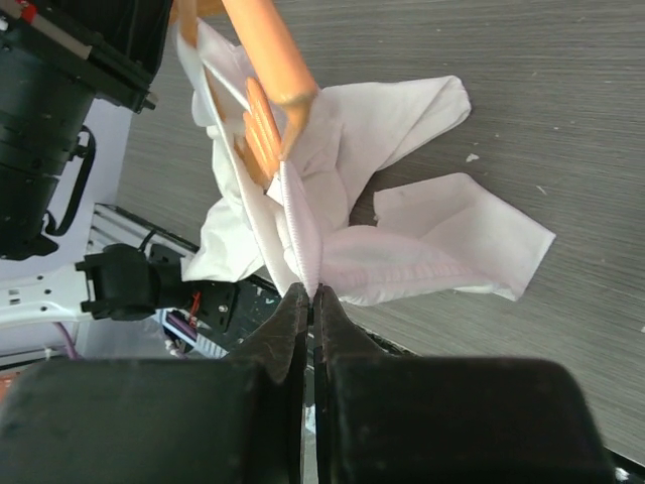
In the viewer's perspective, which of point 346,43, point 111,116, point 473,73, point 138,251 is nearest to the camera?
point 473,73

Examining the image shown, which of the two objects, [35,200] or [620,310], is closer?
[35,200]

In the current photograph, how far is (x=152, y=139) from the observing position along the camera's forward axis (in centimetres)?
64.8

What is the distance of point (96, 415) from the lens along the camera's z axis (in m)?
0.032

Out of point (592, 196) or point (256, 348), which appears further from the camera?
point (592, 196)

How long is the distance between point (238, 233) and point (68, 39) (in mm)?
326

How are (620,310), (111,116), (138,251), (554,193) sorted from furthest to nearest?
(111,116)
(138,251)
(554,193)
(620,310)

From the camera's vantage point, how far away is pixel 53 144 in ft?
0.706

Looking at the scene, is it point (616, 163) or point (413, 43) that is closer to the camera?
point (616, 163)

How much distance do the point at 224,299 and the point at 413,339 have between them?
258mm

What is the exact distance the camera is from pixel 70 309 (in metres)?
0.425

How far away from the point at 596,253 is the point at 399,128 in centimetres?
19.7

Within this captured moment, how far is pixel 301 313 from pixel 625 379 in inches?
11.98

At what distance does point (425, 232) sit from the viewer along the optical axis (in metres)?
0.373

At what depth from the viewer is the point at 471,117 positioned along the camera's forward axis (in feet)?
1.181

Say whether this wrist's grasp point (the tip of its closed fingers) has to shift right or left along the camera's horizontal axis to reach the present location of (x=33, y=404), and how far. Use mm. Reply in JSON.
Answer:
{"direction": "left", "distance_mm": 21}

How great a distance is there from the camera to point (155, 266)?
1.690 ft

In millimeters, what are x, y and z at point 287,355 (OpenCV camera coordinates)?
(-6, 22, 81)

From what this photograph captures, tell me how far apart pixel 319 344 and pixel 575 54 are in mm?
351

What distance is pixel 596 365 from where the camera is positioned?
30.1 centimetres

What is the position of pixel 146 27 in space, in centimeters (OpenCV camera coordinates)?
(-10.6, -13.6, 24.3)

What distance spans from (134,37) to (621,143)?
1.144 feet

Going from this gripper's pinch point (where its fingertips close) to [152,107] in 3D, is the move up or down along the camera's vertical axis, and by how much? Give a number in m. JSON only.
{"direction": "up", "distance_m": 0.105}

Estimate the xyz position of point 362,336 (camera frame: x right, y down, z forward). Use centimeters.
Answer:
(1.1, 2.1, 9.5)

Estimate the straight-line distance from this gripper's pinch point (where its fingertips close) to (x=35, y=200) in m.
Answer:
0.177

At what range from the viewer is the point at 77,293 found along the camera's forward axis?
430 millimetres

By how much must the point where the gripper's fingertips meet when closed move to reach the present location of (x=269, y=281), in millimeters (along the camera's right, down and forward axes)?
(-57, 26, 346)
